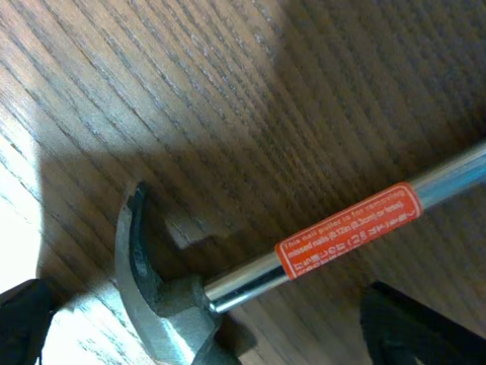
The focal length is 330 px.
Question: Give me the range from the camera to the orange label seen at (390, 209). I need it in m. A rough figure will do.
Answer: Looks like 0.08 m.

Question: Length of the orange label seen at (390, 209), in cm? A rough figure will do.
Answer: Approximately 4 cm.

